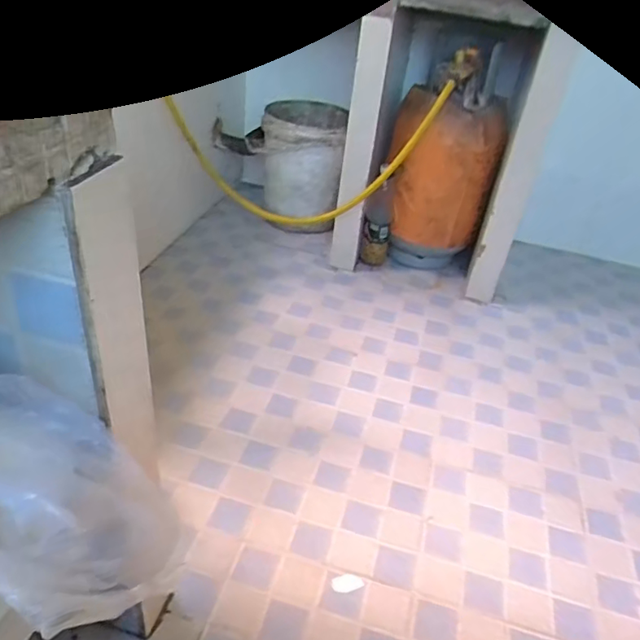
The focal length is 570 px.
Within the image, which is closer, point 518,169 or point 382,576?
point 382,576

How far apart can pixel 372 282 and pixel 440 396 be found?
0.446 m

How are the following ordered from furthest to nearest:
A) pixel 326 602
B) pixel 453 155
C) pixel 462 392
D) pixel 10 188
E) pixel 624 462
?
pixel 453 155, pixel 462 392, pixel 624 462, pixel 326 602, pixel 10 188

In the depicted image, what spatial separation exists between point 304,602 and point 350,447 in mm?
321

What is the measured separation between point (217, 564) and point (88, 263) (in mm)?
643

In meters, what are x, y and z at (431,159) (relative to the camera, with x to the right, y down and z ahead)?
(0.291, -0.421, 1.484)

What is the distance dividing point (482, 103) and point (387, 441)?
0.888 meters

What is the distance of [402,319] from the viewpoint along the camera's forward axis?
4.847ft

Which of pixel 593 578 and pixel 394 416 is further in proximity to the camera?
pixel 394 416

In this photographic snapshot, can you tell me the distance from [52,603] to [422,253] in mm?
1418

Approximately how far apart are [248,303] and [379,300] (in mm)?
360

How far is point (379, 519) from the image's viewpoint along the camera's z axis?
101.9 centimetres

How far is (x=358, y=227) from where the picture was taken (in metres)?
1.602

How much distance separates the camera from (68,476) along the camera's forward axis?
1.750ft

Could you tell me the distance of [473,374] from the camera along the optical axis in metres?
1.359

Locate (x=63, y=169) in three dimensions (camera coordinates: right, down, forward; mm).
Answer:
(-194, -114, 428)

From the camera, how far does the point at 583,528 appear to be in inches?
41.32

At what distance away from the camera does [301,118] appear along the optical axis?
6.207ft

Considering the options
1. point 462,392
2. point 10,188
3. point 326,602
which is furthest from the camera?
point 462,392

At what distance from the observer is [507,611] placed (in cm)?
90.8

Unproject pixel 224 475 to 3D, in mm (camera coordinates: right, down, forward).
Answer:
(-178, 288, 1053)

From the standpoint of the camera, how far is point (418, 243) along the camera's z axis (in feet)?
5.479

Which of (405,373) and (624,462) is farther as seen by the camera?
(405,373)
